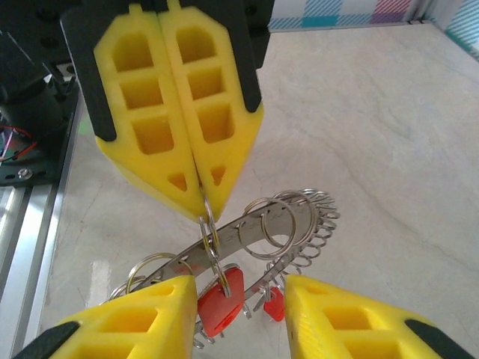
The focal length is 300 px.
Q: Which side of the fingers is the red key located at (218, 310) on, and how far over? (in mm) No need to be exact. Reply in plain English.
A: I'd say 8 millimeters left.
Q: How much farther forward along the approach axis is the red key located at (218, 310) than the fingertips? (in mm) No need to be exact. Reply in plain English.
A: It's 7 millimeters.
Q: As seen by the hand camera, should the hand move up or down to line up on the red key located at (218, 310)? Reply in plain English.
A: The gripper should go down.
